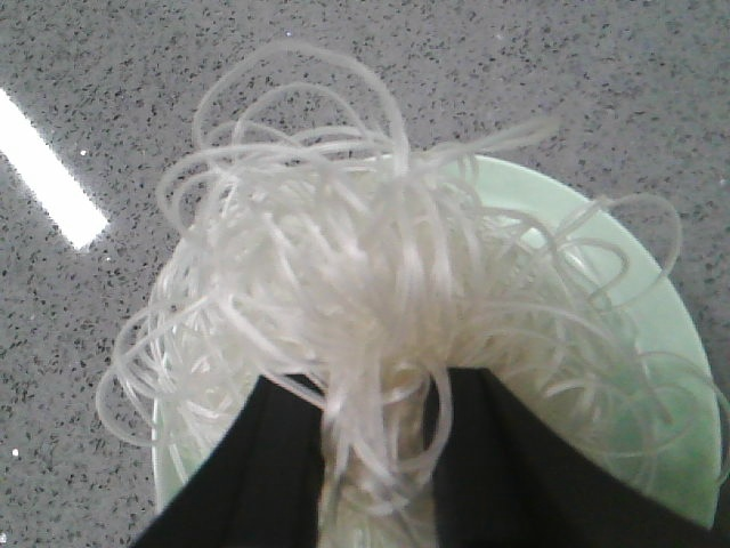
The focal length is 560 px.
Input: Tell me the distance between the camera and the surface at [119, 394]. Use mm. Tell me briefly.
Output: The depth is 226 mm.
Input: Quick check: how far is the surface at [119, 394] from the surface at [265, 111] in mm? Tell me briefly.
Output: 137 mm
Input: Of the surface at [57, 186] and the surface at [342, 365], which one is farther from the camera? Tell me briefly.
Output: The surface at [57, 186] is farther.
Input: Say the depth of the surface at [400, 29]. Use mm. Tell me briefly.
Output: Depth: 262 mm.
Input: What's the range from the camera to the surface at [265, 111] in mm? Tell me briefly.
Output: Roughly 260 mm from the viewpoint.
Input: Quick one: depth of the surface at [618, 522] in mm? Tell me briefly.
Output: Roughly 68 mm from the viewpoint.
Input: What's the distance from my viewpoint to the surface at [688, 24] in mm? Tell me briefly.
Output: It's roughly 238 mm from the lens.
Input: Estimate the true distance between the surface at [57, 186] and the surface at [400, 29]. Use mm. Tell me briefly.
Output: ~176 mm
